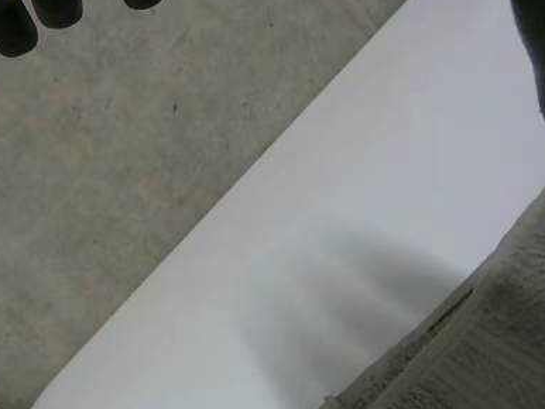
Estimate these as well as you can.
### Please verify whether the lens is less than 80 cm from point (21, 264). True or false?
true

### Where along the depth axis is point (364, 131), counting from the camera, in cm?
43.3 cm

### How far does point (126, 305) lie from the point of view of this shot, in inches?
22.4 in

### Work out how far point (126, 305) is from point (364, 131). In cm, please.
30.6 cm

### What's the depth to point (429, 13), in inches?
20.3 in

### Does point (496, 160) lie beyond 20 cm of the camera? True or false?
true

